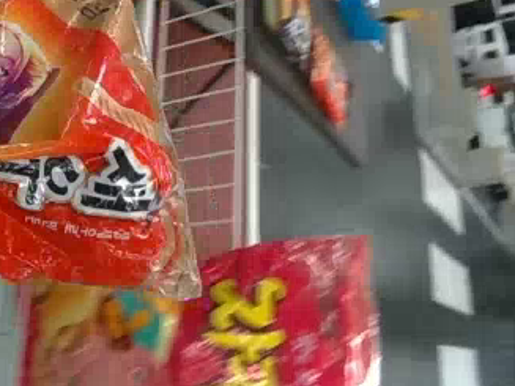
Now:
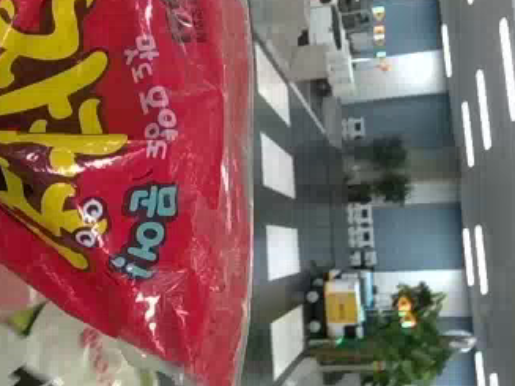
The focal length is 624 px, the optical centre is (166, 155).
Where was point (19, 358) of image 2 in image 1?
out of view
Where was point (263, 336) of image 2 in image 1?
out of view
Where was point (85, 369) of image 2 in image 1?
out of view
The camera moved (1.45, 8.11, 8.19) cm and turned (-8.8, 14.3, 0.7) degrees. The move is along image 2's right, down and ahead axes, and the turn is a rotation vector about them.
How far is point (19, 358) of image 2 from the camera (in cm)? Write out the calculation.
Match in image 1: out of view, so can't triangulate
Depth ≈ 29.7 cm
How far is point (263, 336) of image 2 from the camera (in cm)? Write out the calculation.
Match in image 1: out of view, so can't triangulate
Depth ≈ 521.1 cm
